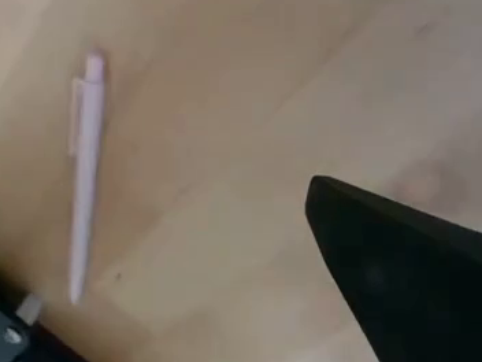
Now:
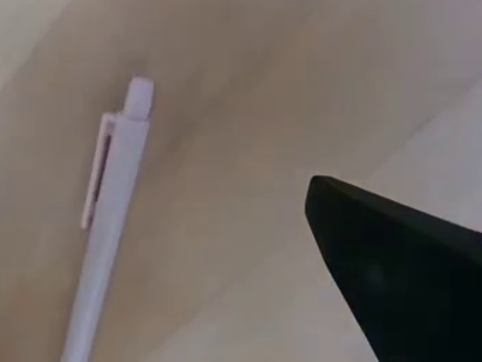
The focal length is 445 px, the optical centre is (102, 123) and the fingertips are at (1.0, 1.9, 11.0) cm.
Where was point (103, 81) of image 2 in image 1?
[72, 54]
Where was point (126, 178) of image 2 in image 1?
[93, 123]
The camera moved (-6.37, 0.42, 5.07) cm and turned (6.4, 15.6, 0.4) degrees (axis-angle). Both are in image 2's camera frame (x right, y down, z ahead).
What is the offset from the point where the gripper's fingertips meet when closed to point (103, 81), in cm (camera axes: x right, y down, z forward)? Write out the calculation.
In image 1: (72, 54)
Lens distortion: small
With the camera's turn undone = (72, 54) rotated by (-6.4, -15.6, -0.4) degrees = (-55, 103)
Parallax in x = -55 − 103 = -158 px
Pixels from centre = -55 − 102 = -157 px
Depth = (focal length × move right − pixels from centre × move ahead) ÷ parallax = (445 × (-6.37) − (-157) × 5.07) ÷ (-158) = (-2834.65 − (-795.99)) ÷ (-158) = -2038.66 ÷ (-158) = 12.9 cm
Right of the camera = (x − centre x) × depth ÷ focal length = (103 − 102) × 12.9 ÷ 445 = 0.0 cm
Down from the camera = (y − centre y) × depth ÷ focal length = (81 − 123) × 12.9 ÷ 445 = -1.2 cm
From the fingertips = (right, down, depth) − fingertips = (0.0, -1.2, 12.9) − (1.0, 1.9, 11.0) = (-1.0, -3.1, 1.9) cm
Would closing now pinch that exact spot? no
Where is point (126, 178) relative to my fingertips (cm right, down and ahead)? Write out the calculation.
In image 1: (93, 123)
Lens distortion: small
With the camera's turn undone = (93, 123) rotated by (-6.4, -15.6, -0.4) degrees = (-32, 175)
Parallax in x = -32 − 126 = -158 px
Pixels from centre = -32 − 102 = -134 px
Depth = (focal length × move right − pixels from centre × move ahead) ÷ parallax = (445 × (-6.37) − (-134) × 5.07) ÷ (-158) = (-2834.65 − (-679.38)) ÷ (-158) = -2155.27 ÷ (-158) = 13.6 cm
Right of the camera = (x − centre x) × depth ÷ focal length = (126 − 102) × 13.6 ÷ 445 = 0.7 cm
Down from the camera = (y − centre y) × depth ÷ focal length = (178 − 123) × 13.6 ÷ 445 = 1.7 cm
From the fingertips = (right, down, depth) − fingertips = (0.7, 1.7, 13.6) − (1.0, 1.9, 11.0) = (-0.3, -0.2, 2.6) cm
Would closing now pinch that exact spot? no
